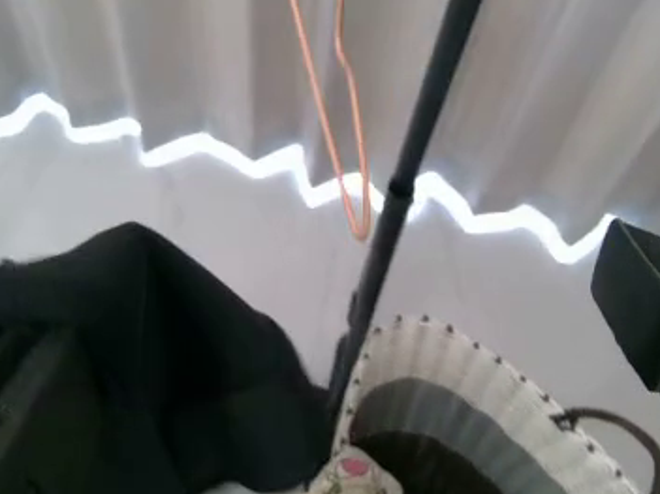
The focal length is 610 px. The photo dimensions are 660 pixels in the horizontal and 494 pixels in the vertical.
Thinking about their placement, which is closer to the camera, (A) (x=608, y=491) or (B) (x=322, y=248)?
(A) (x=608, y=491)

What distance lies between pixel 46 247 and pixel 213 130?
434mm

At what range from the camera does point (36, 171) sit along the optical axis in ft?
4.437

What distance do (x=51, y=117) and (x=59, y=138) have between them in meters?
0.050

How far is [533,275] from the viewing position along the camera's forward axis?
1358 mm

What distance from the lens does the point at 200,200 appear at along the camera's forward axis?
4.480ft

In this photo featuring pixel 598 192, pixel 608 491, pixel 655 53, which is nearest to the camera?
pixel 608 491

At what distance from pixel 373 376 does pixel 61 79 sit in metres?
0.943

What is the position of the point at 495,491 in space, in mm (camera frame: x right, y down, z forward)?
(261, 387, 954)

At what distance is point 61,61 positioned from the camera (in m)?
1.230

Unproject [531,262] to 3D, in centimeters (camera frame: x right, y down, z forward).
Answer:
(45.2, 3.4, 137.3)

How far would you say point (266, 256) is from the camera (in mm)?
1320

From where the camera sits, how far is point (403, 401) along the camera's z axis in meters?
0.916

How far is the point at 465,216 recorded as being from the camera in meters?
1.401

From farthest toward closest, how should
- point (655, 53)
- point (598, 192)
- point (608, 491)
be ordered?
point (598, 192) > point (655, 53) > point (608, 491)

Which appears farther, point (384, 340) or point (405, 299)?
point (405, 299)

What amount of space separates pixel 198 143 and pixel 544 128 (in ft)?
2.448

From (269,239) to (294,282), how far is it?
0.116 metres

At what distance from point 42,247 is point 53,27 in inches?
17.50

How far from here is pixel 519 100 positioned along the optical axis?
111.8cm

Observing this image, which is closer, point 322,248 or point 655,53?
point 655,53

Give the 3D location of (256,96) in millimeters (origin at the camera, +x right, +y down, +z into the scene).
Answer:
(-149, -303, 1224)

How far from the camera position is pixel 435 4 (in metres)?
0.991
